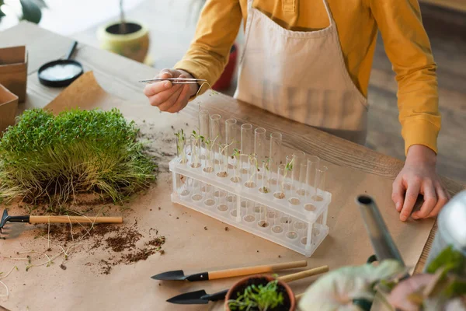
<question>the metal tweezers at column 175, row 80, width
In mm, please. No need to be exact.</question>
<answer>~8mm</answer>
<question>width of the test tube at column 275, row 154? In mm, please. No need to be exact.</question>
<answer>~17mm</answer>
<question>How much length does the white plastic object at column 252, row 203 have? In mm, please. No need to be exact.</question>
<answer>~233mm</answer>
<question>camera to the white plastic object at column 252, row 203 distance pls
In mm, please. No need to be exact.</question>
<answer>~1045mm</answer>
<question>Need the metal tweezers at column 175, row 80's length. In mm, please. No need to be exact.</question>
<answer>~106mm</answer>
<question>Give an estimate of the overall length of the mini garden trowel at column 221, row 295. In mm, please. No need to be exact.</question>
<answer>~200mm</answer>
